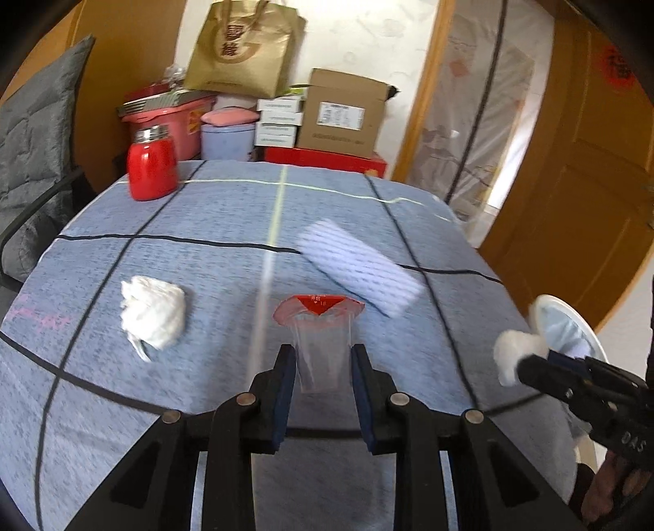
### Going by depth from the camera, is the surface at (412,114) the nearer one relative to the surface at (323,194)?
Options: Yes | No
No

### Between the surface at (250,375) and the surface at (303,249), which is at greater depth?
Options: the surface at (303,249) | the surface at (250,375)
the surface at (303,249)

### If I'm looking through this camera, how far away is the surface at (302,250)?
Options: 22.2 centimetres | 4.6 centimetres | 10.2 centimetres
22.2 centimetres

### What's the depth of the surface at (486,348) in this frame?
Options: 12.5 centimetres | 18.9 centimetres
18.9 centimetres

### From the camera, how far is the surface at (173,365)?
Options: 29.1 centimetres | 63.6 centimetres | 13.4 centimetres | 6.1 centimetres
13.4 centimetres

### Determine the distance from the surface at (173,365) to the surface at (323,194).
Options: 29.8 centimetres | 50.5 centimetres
29.8 centimetres

